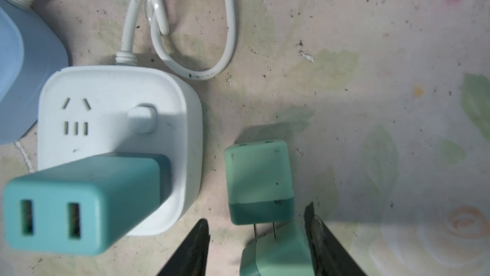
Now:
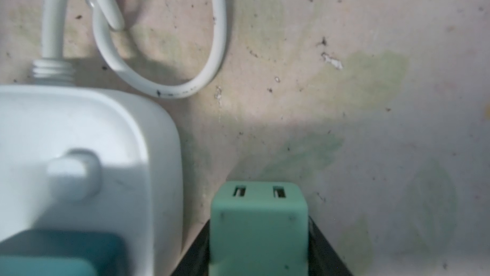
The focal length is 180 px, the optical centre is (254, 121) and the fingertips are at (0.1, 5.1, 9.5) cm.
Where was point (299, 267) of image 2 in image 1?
[285, 183]
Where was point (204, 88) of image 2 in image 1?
[219, 74]
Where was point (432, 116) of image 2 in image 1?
[377, 94]
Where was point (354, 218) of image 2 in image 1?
[324, 168]
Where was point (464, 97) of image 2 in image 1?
[398, 81]
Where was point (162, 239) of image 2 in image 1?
[191, 166]
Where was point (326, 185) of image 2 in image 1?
[303, 143]
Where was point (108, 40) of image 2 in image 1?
[160, 41]
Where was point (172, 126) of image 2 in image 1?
[198, 98]
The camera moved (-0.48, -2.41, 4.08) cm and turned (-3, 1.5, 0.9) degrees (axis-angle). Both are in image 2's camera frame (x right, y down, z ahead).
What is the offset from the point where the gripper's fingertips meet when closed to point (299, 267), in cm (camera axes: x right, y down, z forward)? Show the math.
In image 1: (285, 183)
Lens distortion: small
Corrected for the turn = (285, 183) rotated by (3, -1.5, -0.9) degrees = (281, 172)
Disparity in y = 172 - 267 = -95 px
Pixels from centre = 172 - 121 = 51 px
Depth = (focal length * move down - pixels from centre * move ahead) / disparity = (180 * (-2.41) - 51 * 4.08) / (-95) = (-433.8 - 208.08) / (-95) = -641.88 / (-95) = 6.8 cm
Right of the camera ~ 1.7 cm
Down from the camera ~ 5.1 cm
Offset = (right, down, depth) - fingertips = (1.7, 5.1, 6.8) - (0.1, 5.1, 9.5) = (1.6, 0.0, -2.7) cm
Would closing now pinch that exact spot? maybe
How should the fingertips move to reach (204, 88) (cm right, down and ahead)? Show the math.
In image 1: (219, 74)
Lens distortion: small, but non-square pixels can throw off triangulation
Estimated depth ~ 9.3 cm
Right of the camera = (x - centre x) * depth / focal length = (204 - 254) * 9.3 / 180 = -2.6 cm
Down from the camera = (y - centre y) * depth / focal length = (88 - 121) * 9.3 / 180 = -1.7 cm
Offset = (right, down, depth) - fingertips = (-2.6, -1.7, 9.3) - (0.1, 5.1, 9.5) = (-2.7, -6.8, -0.2) cm
Would closing now pinch that exact spot? no
